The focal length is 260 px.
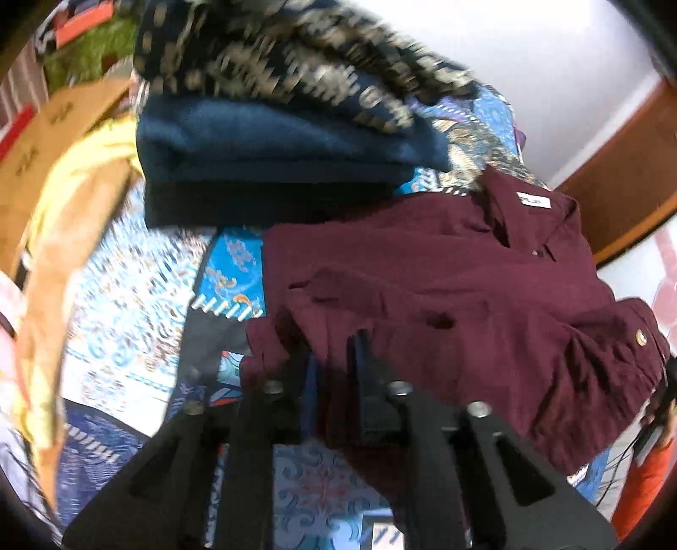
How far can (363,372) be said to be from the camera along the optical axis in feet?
0.28

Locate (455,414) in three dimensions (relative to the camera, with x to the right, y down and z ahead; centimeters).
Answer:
(3.6, 4.3, 6.6)

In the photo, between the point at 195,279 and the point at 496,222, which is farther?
the point at 496,222

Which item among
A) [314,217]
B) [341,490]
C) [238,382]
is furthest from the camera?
[314,217]

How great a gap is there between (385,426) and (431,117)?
36.7 cm

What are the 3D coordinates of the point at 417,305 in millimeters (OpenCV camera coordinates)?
(52, 22, 167)

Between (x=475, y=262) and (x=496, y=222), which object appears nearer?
(x=475, y=262)

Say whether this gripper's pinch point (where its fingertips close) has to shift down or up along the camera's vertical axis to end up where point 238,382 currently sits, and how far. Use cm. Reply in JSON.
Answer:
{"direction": "down", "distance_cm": 5.0}

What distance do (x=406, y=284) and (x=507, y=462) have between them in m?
0.15

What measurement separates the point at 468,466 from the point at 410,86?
186mm

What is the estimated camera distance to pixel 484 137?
0.29 meters

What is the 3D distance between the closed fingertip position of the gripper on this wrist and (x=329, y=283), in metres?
0.05

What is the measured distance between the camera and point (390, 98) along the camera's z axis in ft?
0.43

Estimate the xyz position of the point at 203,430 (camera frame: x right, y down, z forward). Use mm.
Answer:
(-39, 45, 56)

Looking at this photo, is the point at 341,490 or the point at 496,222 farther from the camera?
the point at 496,222

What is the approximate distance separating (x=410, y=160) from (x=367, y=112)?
5.9cm

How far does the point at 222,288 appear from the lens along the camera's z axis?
19.6cm

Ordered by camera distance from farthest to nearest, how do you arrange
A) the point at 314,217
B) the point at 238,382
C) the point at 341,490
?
the point at 314,217 > the point at 238,382 > the point at 341,490

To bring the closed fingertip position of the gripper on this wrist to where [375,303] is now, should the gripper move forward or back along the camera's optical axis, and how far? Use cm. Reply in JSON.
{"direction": "forward", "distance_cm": 3.2}

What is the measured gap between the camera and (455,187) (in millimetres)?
276

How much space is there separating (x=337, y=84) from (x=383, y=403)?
15.0 centimetres

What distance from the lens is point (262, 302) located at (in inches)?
8.09

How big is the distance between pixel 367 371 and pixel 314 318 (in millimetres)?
56

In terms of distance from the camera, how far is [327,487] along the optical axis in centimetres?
13.0

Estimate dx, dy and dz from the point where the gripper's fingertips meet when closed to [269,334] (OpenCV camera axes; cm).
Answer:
(-4.7, 0.7, 3.8)

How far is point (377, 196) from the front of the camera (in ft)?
0.74

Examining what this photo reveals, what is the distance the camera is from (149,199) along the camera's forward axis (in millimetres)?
178
